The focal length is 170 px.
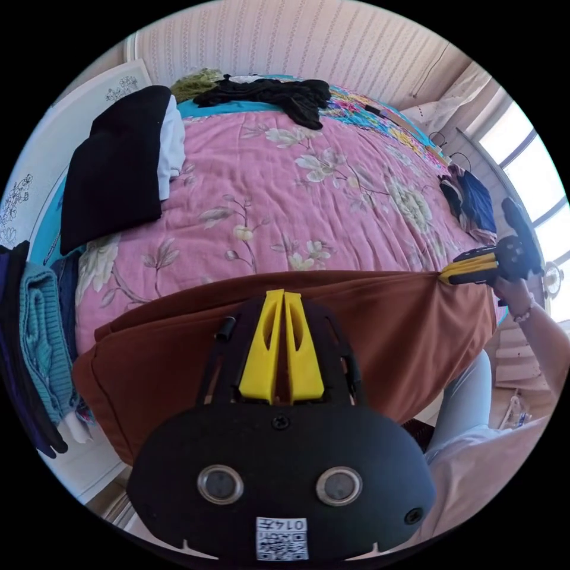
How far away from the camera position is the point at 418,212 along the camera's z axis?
1.100 feet

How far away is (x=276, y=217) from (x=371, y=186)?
272mm

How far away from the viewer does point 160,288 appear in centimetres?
18.5

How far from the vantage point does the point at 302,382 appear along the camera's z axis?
0.211 ft

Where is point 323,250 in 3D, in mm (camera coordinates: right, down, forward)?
(57, -63, 246)

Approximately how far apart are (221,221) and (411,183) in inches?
21.61

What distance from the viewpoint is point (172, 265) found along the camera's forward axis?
7.72 inches

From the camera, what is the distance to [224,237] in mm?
216

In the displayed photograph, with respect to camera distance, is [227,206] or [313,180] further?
[313,180]

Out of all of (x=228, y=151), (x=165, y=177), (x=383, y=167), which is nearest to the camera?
(x=165, y=177)

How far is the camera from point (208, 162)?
24.7cm

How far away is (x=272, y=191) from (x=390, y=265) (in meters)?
0.25

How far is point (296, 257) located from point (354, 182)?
25.2 cm

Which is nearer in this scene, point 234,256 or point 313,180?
point 234,256

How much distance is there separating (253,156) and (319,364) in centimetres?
37.2

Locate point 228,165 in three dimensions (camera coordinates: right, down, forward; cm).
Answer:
(-10.9, -23.9, 25.2)

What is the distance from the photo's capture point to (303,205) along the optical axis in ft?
0.85

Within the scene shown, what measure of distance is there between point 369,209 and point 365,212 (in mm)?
19

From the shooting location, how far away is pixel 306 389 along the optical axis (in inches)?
2.43

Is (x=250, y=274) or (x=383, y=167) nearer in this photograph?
(x=250, y=274)

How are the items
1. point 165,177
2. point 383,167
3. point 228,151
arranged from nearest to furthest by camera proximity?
point 165,177 → point 228,151 → point 383,167

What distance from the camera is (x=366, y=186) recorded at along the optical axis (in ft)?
1.04

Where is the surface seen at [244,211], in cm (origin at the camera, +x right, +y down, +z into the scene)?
(-6.3, -12.1, 23.2)
